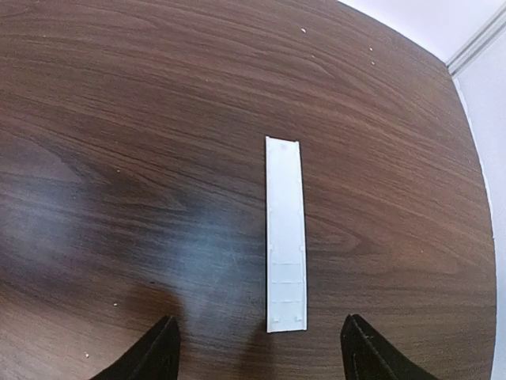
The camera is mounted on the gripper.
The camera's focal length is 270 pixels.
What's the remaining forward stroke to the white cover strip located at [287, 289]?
7.3 cm
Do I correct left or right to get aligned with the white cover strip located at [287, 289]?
right
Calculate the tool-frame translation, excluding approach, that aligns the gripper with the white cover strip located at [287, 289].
1.9 cm to the right; 4.9 cm down
